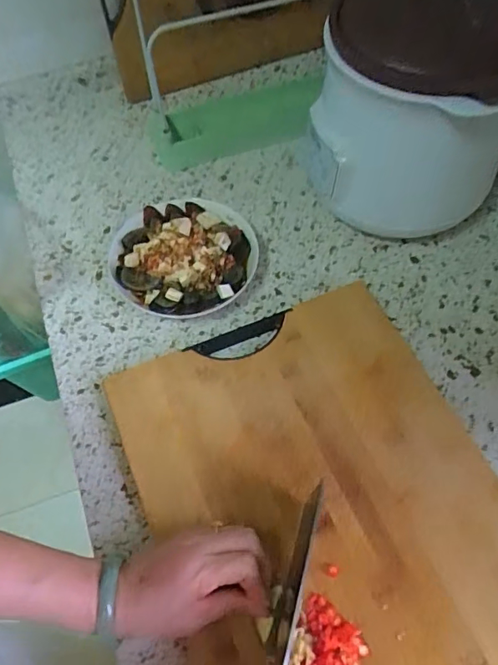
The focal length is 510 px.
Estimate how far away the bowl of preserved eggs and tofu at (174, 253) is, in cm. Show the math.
Opposite edges: (108, 261), (259, 261)
Physical span ≈ 17.4 cm
Span in pixels = 259 - 108 = 151 px
Distance = focal length · physical span / span in pixels = 510 · 17.4 / 151 = 58.8 cm
